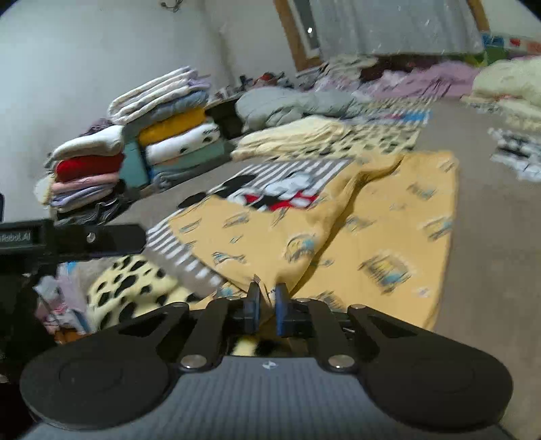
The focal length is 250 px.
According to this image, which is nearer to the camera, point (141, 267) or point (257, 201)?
point (141, 267)

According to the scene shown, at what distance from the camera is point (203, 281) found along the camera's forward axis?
0.227m

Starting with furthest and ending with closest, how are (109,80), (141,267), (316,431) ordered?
(109,80)
(141,267)
(316,431)

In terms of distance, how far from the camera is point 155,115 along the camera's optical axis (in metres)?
0.511

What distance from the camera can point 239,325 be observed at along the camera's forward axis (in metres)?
0.092

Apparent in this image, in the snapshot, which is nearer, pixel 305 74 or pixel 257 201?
pixel 257 201

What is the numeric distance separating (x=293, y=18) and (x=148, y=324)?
223.1 cm

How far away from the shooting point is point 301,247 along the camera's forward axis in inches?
7.92

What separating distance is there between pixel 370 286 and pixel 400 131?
1.509ft

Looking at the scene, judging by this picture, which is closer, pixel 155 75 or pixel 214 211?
pixel 214 211

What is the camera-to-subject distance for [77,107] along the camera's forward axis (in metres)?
1.222

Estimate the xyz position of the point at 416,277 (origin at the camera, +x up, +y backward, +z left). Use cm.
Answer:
(-3.2, -14.5, -10.1)

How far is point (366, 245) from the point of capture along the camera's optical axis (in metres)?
0.183

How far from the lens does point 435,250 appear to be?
15.7cm

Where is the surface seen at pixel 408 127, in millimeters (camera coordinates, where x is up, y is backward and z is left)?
(242, -496, -337)

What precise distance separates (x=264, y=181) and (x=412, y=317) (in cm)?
32.8

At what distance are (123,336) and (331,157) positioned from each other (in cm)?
42.2

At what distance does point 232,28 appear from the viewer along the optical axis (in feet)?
5.913

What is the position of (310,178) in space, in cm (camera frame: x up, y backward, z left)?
(7.3, -36.2, -6.4)

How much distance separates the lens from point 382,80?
1.078 metres

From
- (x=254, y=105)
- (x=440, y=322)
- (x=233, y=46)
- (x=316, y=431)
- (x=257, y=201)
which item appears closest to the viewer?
(x=316, y=431)

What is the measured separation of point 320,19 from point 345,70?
56.5cm

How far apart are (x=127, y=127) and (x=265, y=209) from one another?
0.446 meters
